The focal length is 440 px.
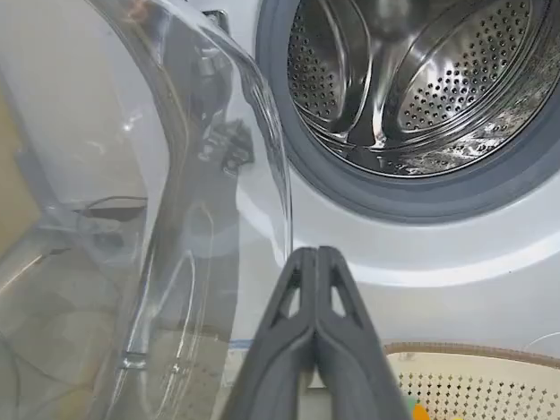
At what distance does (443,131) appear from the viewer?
2.490 feet

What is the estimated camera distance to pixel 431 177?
484mm

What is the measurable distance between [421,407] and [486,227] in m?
0.25

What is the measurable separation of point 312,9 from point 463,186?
407mm

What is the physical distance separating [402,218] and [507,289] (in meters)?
0.16

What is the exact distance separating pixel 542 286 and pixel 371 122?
1.450 feet

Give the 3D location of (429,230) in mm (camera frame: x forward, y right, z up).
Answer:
(489, 172, -24)

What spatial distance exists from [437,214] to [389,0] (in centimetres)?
42.5

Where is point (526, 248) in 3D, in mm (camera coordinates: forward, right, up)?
(481, 286, -44)

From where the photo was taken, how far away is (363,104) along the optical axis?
805 mm

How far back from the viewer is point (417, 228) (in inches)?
19.31

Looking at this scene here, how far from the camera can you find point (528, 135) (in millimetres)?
440

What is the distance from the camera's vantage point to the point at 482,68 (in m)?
0.71

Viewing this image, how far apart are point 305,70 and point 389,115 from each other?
182 millimetres

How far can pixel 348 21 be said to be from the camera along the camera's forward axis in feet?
2.38

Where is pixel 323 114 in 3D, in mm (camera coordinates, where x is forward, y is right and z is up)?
(802, 79, 173)

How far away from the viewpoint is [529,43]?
66.0cm

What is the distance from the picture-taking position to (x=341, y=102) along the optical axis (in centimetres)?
80.4
